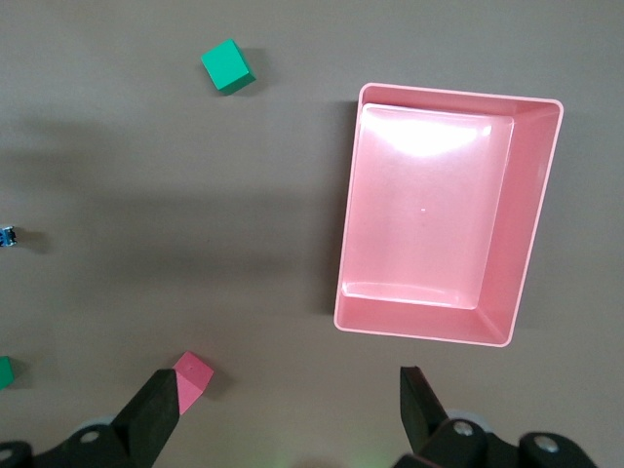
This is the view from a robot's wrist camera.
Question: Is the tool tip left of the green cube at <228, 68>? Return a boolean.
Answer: False

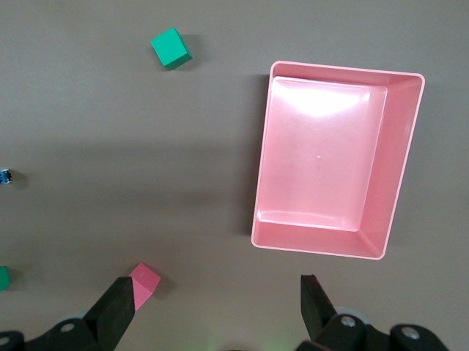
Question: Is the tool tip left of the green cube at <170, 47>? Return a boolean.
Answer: False

